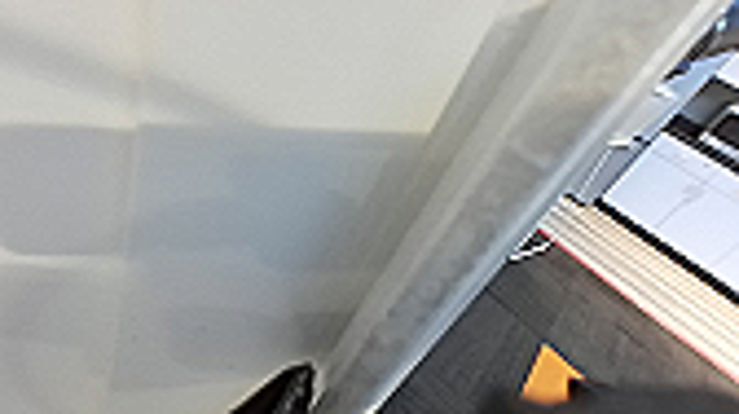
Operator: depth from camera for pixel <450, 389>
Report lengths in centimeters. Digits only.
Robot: 135.9
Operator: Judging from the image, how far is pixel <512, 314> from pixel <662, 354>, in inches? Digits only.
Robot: 39.8
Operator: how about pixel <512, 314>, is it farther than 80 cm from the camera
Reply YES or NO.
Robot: YES.
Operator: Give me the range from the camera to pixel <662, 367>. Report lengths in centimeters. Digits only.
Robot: 201.6
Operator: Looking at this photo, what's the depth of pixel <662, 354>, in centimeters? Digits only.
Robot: 211.5
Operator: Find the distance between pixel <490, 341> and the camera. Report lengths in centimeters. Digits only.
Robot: 162.2
